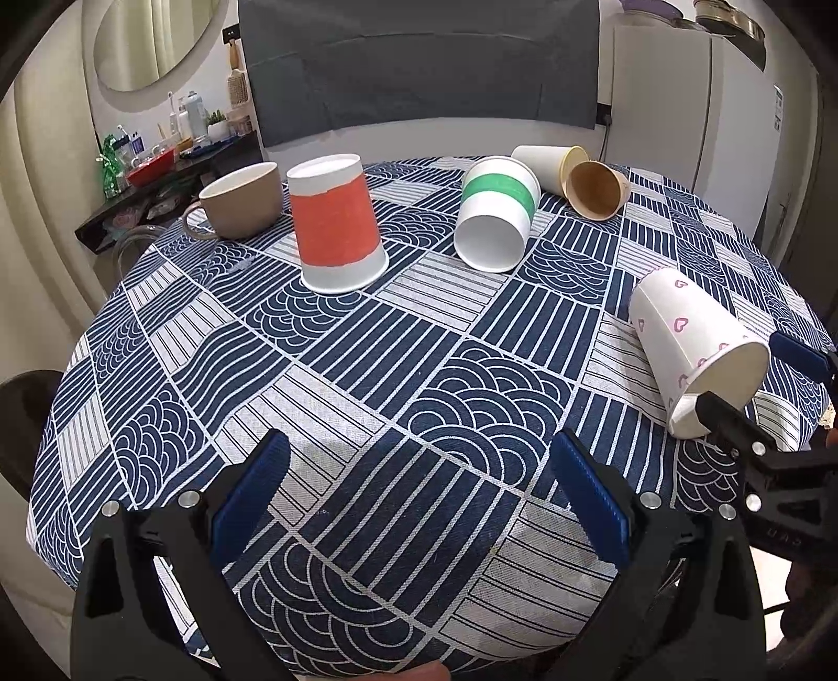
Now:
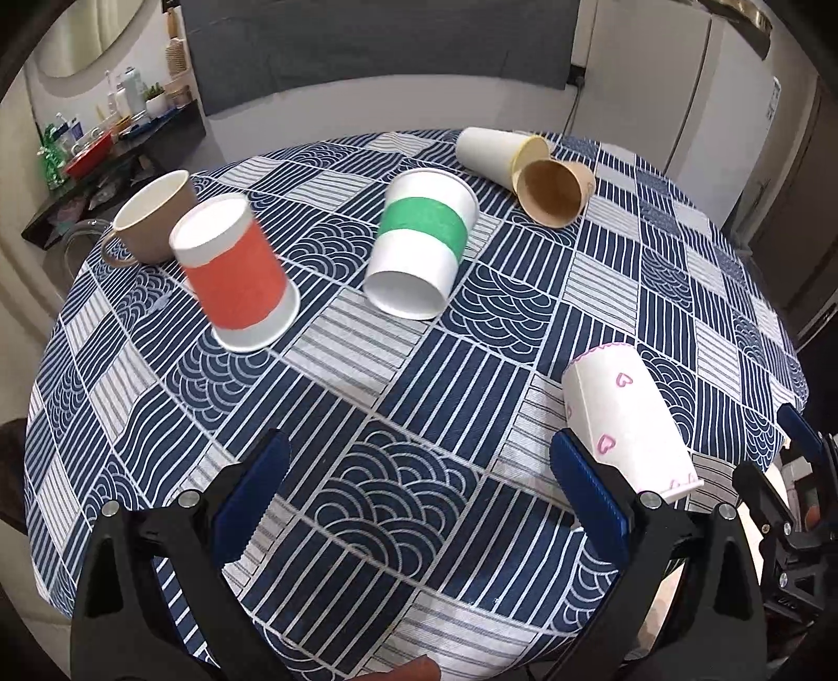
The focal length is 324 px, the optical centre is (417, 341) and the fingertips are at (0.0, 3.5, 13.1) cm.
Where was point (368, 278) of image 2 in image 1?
[458, 230]
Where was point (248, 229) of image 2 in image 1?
[358, 176]
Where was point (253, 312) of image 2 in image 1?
[352, 253]
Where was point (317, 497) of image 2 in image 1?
[411, 406]
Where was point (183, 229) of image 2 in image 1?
[298, 171]
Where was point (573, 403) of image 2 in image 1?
[644, 314]
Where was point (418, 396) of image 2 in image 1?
[507, 323]
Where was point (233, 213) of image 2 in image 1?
[347, 160]
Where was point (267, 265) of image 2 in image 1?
[368, 217]
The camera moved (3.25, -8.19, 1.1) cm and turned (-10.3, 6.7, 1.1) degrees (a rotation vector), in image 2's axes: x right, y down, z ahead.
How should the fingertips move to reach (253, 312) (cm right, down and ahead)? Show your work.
In image 1: (352, 253)
Lens distortion: small
Without the rotation = (352, 253) rotated by (10.3, -6.7, -1.1) degrees = (303, 184)
Disparity in y = 184 - 312 = -128 px
Pixels from centre = 184 - 341 = -157 px
Depth = (focal length · move down - pixels from centre · move ahead) / disparity = (324 · (-8.19) - (-157) · 1.1) / (-128) = (-2653.56 - (-172.7)) / (-128) = -2480.86 / (-128) = 19.4 cm
Right of the camera ≈ -10.9 cm
Down from the camera ≈ -1.9 cm
From the fingertips = (right, down, depth) - fingertips = (-10.9, -1.9, 19.4) - (0.0, 3.5, 13.1) = (-10.9, -5.4, 6.3) cm
Between the fingers? no
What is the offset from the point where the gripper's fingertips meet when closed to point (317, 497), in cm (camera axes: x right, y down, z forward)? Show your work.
In image 1: (411, 406)
Lens distortion: too large to triangulate
Depth ≈ 15.6 cm
Right of the camera ≈ -5.5 cm
Down from the camera ≈ 8.5 cm
From the fingertips = (right, down, depth) - fingertips = (-5.5, 8.5, 15.6) - (0.0, 3.5, 13.1) = (-5.5, 5.0, 2.5) cm
Between the fingers? no
